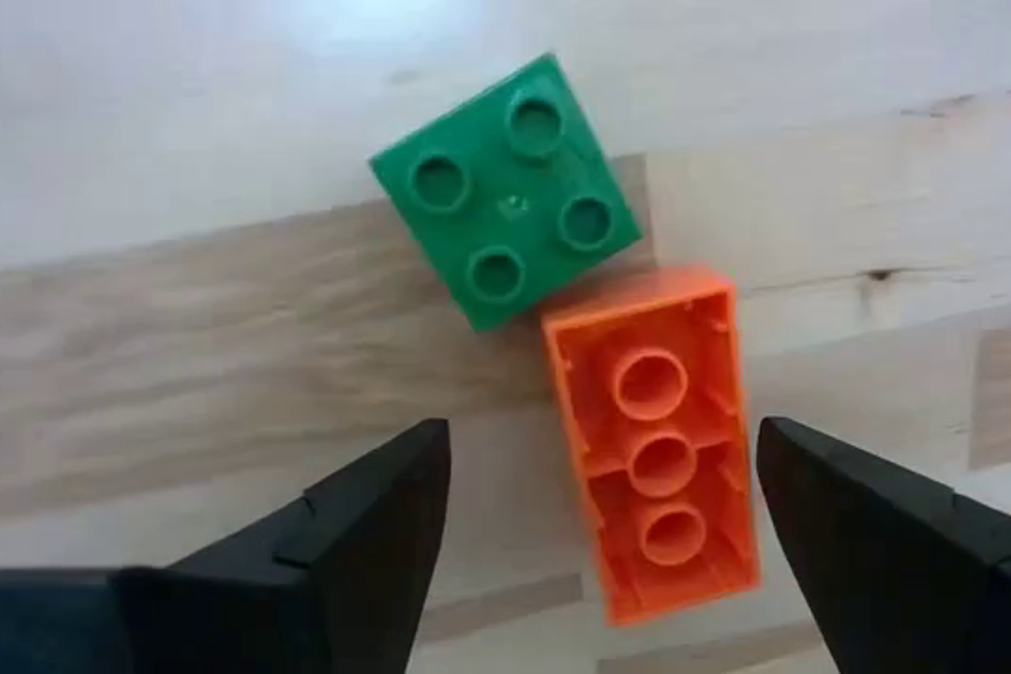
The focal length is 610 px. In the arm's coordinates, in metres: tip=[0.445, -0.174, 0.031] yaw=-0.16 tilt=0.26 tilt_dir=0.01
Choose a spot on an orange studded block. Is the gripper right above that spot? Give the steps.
Orange studded block: pixel (643, 345)
Going straight down, the gripper lands at: (601, 446)
Error right in the picture: about 0.008 m
Error up in the picture: about 0.019 m
Picture right, in the arm's axes = (cos(yaw), sin(yaw)) = (cos(-0.16), sin(-0.16)) = (0.987, -0.159)
Picture up, in the arm's axes = (-sin(yaw), cos(yaw)) = (0.159, 0.987)
Move = error right * picture right + error up * picture up = 0.008 * (0.987, -0.159) + 0.019 * (0.159, 0.987) = (0.011, 0.017) m
New position = tip + move = (0.445, -0.174) + (0.011, 0.017) = (0.456, -0.157) m
Length of the move = sqrt(0.011^2 + 0.017^2) = 0.02025 m
Lined up (within 0.02 m)? 0.02025 >= 0.02, so no
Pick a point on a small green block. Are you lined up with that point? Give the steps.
Small green block: pixel (497, 180)
Going straight down, the gripper lands at: (601, 446)
Error right in the picture: about -0.018 m
Error up in the picture: about 0.048 m
Picture right, in the arm's axes = (cos(yaw), sin(yaw)) = (cos(-0.16), sin(-0.16)) = (0.987, -0.159)
Picture up, in the arm's axes = (-sin(yaw), cos(yaw)) = (0.159, 0.987)
Move = error right * picture right + error up * picture up = -0.018 * (0.987, -0.159) + 0.048 * (0.159, 0.987) = (-0.010, 0.050) m
New position = tip + move = (0.445, -0.174) + (-0.010, 0.050) = (0.435, -0.124) m
Length of the move = sqrt((-0.010)^2 + 0.050^2) = 0.051 m
Lined up (within 0.02 m)? 0.051 >= 0.02, so no
